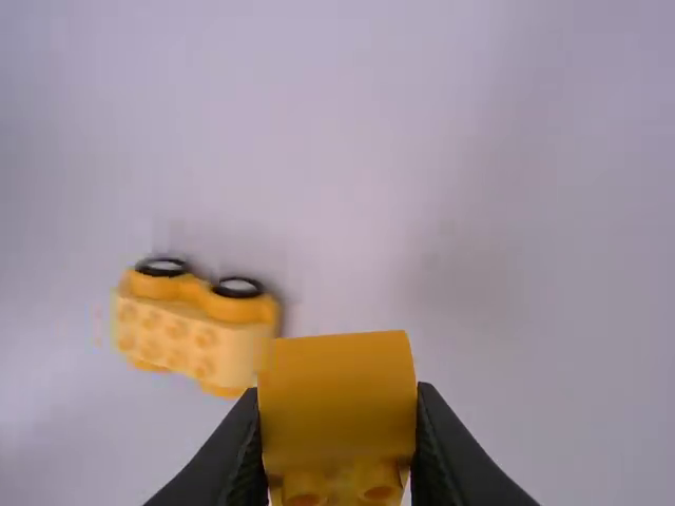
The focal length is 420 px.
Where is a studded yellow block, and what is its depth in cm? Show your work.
Pixel: (200, 334)
Opposite edges: (180, 372), (204, 282)
Apparent size = √((204 − 180)² + (372 − 282)²) = 93 px
Physical size ≈ 4.7 cm
Distance from the camera = focal length × physical size / apparent size = 420 × 4.7 / 93 = 21.2 cm
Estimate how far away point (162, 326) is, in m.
0.21
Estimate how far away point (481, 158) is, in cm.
18.6
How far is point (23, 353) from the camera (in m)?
0.30
